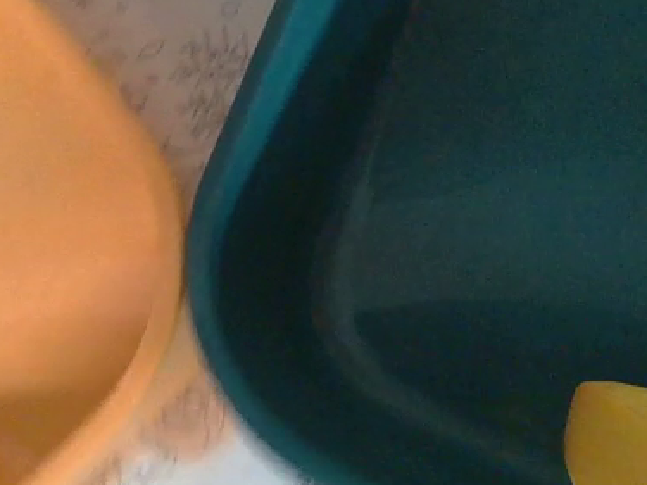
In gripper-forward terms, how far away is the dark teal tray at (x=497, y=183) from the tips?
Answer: 3.9 inches from the fingertips.
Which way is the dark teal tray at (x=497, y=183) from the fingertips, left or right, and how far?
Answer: Something like 2.8 inches right.
